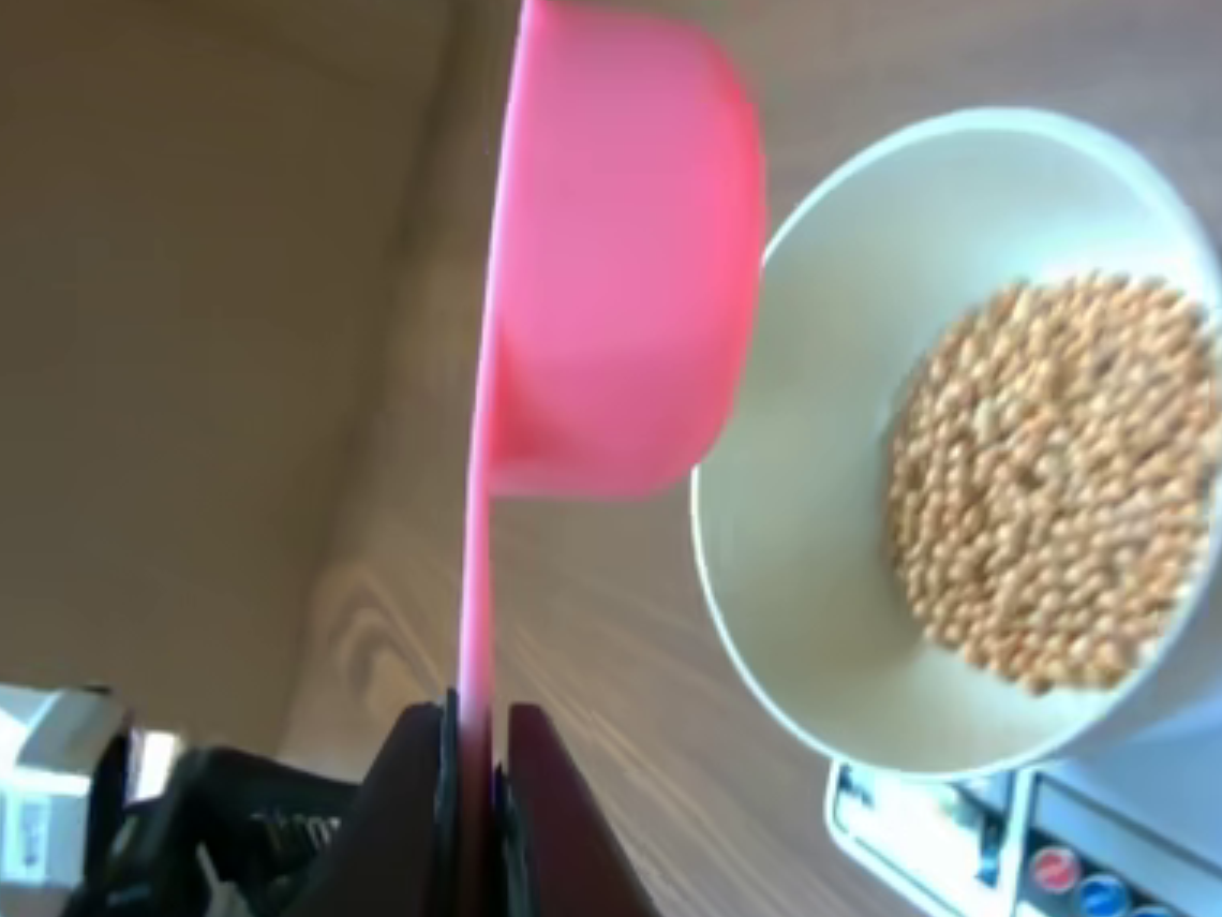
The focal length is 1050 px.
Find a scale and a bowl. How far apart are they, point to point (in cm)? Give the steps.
Scale: pixel (1178, 841), depth ~ 25.7 cm
Bowl: pixel (998, 197), depth ~ 27.8 cm
Offset across the image ~ 16.7 cm
Depth offset = 27.8 - 25.7 = 2.1 cm
Straight-line distance = sqrt(offset across the image**2 + depth offset**2) = sqrt(16.7**2 + 2.1**2) = 16.8 cm
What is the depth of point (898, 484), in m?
0.328
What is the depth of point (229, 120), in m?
0.942
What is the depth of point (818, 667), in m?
0.300
